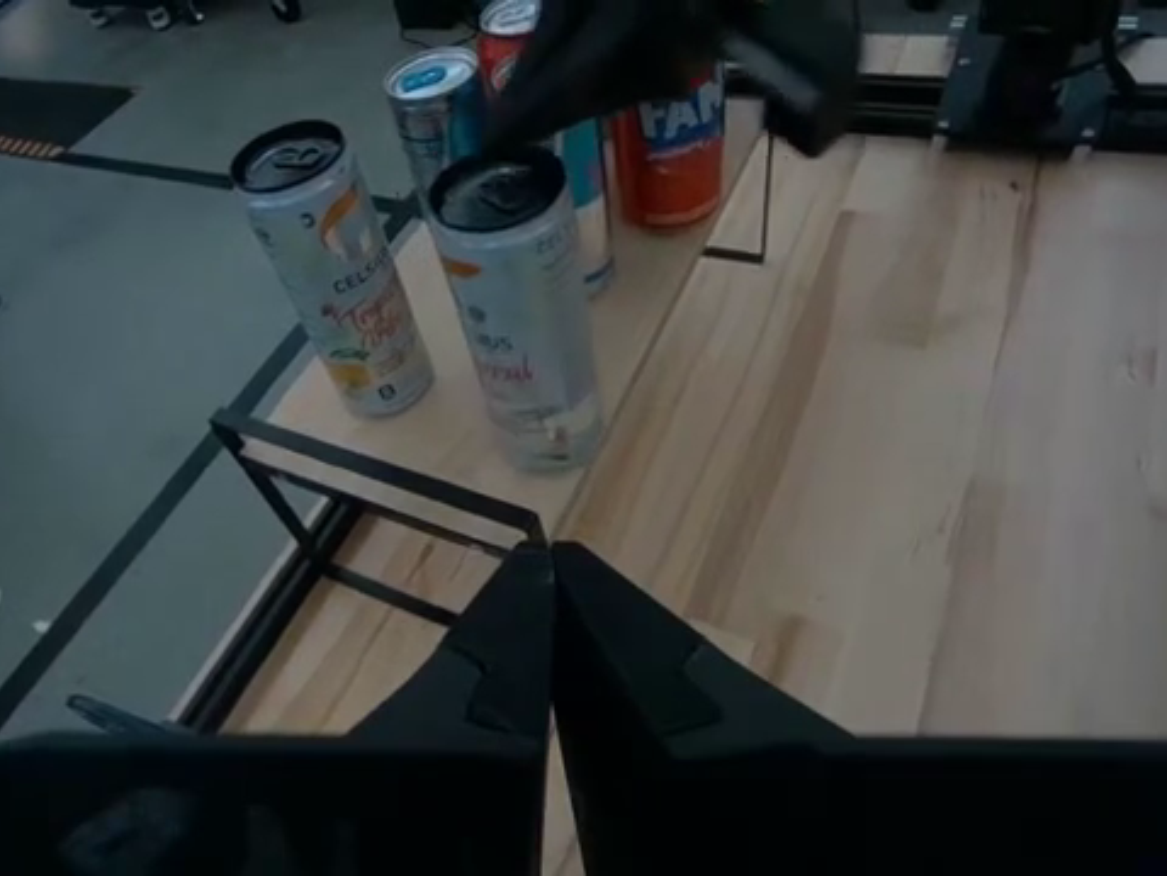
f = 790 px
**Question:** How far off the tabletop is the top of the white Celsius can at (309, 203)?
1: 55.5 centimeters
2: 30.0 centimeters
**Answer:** 2

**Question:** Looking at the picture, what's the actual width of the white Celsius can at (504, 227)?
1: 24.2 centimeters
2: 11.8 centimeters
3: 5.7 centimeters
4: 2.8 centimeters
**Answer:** 3

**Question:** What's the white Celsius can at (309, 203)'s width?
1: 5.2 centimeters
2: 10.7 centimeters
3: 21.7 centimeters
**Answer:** 1

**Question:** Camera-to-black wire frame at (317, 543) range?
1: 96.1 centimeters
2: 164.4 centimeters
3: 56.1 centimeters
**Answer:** 3

